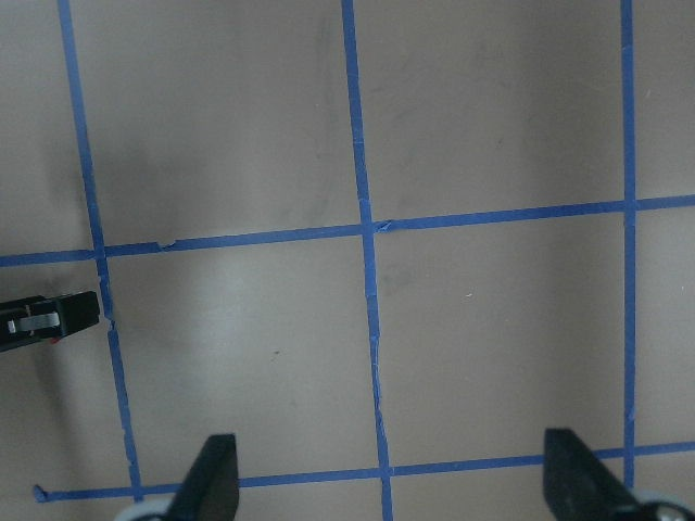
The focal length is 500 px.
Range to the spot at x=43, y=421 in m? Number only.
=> 0.478
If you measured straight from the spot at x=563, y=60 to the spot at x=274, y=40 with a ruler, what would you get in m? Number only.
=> 0.250
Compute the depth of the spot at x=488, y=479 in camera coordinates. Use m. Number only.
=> 0.489
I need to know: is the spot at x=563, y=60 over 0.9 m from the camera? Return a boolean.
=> False
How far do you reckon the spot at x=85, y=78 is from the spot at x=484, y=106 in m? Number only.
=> 0.350
